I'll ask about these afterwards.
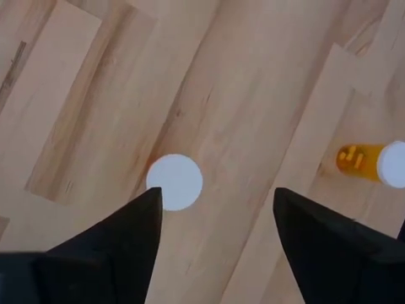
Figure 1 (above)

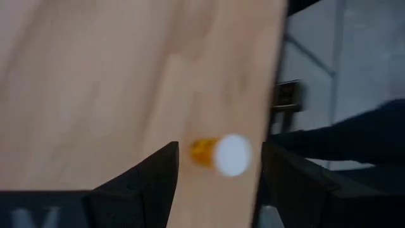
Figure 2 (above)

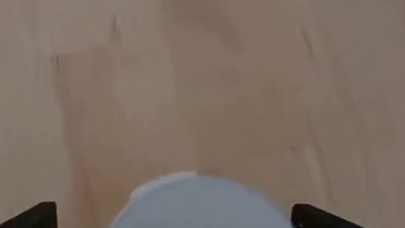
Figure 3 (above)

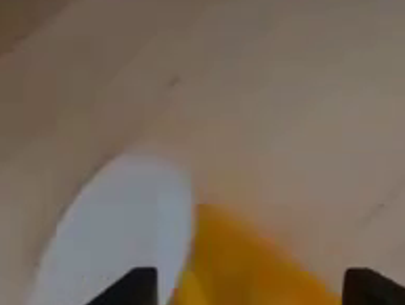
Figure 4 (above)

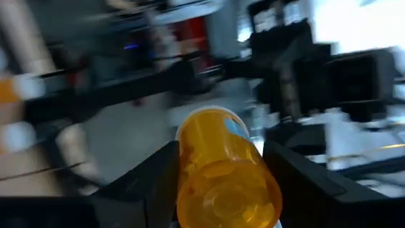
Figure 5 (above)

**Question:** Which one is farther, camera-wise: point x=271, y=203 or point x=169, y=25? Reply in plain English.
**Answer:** Point x=169, y=25 is deeper.

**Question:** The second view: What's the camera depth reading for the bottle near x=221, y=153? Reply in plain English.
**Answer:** About 8.6in.

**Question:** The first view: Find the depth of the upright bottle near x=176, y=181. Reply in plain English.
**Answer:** Around 8.4in.

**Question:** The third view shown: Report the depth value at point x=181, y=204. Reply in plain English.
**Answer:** 3.2in, roughly.

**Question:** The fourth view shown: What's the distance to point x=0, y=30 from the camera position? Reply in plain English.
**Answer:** The depth is 5.5in.

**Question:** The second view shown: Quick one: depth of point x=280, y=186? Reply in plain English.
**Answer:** It's roughly 3.3in from the lens.

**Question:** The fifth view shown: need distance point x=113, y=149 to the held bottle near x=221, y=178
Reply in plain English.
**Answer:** Best guess: 124.8in.

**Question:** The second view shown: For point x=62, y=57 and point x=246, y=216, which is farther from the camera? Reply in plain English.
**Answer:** My answer is point x=246, y=216.

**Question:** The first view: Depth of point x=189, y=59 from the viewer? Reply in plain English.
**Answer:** 11.0in or so.

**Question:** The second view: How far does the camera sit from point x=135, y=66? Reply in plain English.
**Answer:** Estimated at 9.5in.

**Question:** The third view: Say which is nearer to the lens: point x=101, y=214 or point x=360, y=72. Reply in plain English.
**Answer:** Point x=101, y=214 is closer to the camera.

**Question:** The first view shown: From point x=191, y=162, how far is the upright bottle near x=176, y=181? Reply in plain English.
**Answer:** Approximately 0.8in.

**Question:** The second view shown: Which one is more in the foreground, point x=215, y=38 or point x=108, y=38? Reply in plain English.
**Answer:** It looks like point x=108, y=38 is nearer.

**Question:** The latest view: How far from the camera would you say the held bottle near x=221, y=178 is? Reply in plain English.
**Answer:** 3.2in from the camera.

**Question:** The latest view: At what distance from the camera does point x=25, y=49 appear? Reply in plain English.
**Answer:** Roughly 22.1in from the viewpoint.

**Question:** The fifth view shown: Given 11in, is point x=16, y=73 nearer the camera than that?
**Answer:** No.

